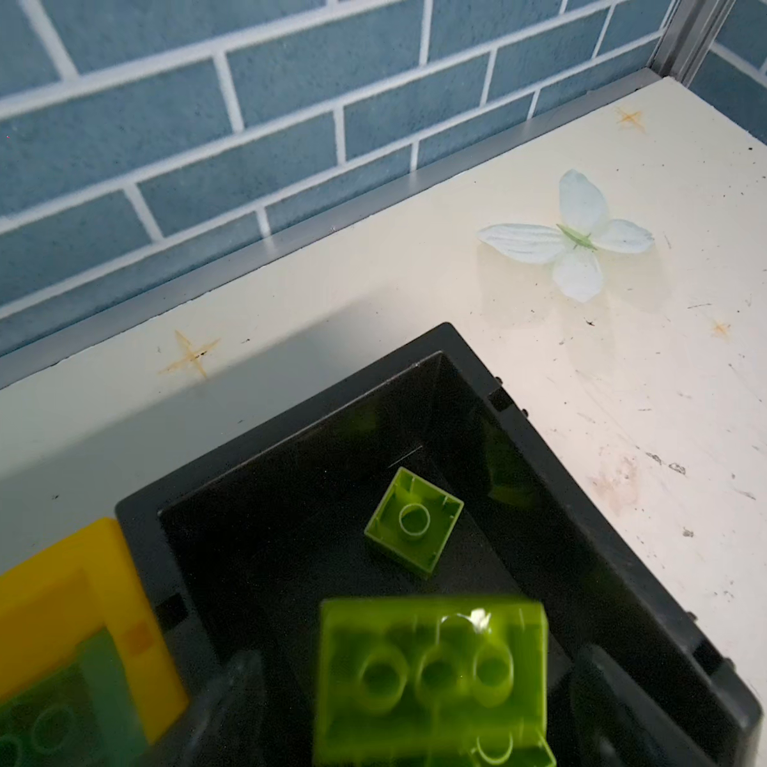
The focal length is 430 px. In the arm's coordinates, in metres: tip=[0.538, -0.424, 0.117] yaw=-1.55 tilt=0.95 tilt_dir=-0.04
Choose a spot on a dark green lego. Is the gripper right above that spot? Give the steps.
Dark green lego: pixel (16, 723)
Where the gripper would land: (391, 666)
Offset right in the picture: about -0.128 m
Offset up in the picture: about -0.015 m
Picture right, in the arm's axes = (cos(yaw), sin(yaw)) = (cos(-1.55), sin(-1.55)) = (0.021, -1.000)
Picture up, in the arm's axes = (-sin(yaw), cos(yaw)) = (1.000, 0.021)
Move = offset right * picture right + offset up * picture up = -0.128 * (0.021, -1.000) + (-0.015) * (1.000, 0.021) = (-0.018, 0.128) m
Goal = tip + move = (0.538, -0.424) + (-0.018, 0.128) = (0.520, -0.296) m
Distance to move = sqrt((-0.018)^2 + 0.128^2) = 0.129 m
Lined up (within 0.02 m)? 0.129 >= 0.02, so no
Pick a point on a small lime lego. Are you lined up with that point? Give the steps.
Small lime lego: pixel (414, 521)
Where the gripper would land: (391, 666)
Offset right in the picture: about 0.007 m
Offset up in the picture: about 0.051 m
Picture right, in the arm's axes = (cos(yaw), sin(yaw)) = (cos(-1.55), sin(-1.55)) = (0.021, -1.000)
Picture up, in the arm's axes = (-sin(yaw), cos(yaw)) = (1.000, 0.021)
Move = offset right * picture right + offset up * picture up = 0.007 * (0.021, -1.000) + 0.051 * (1.000, 0.021) = (0.051, -0.006) m
Goal = tip + move = (0.538, -0.424) + (0.051, -0.006) = (0.589, -0.430) m
Distance to move = sqrt(0.051^2 + (-0.006)^2) = 0.051 m
Lined up (within 0.02 m)? 0.051 >= 0.02, so no
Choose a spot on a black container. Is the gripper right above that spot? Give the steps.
Black container: pixel (648, 598)
Where the gripper would land: (391, 666)
Offset right in the picture: about 0.069 m
Offset up in the picture: about 0.015 m
Picture right, in the arm's axes = (cos(yaw), sin(yaw)) = (cos(-1.55), sin(-1.55)) = (0.021, -1.000)
Picture up, in the arm's axes = (-sin(yaw), cos(yaw)) = (1.000, 0.021)
Move = offset right * picture right + offset up * picture up = 0.069 * (0.021, -1.000) + 0.015 * (1.000, 0.021) = (0.016, -0.069) m
Goal = tip + move = (0.538, -0.424) + (0.016, -0.069) = (0.554, -0.493) m
Distance to move = sqrt(0.016^2 + (-0.069)^2) = 0.071 m
Lined up (within 0.02 m)? 0.071 >= 0.02, so no
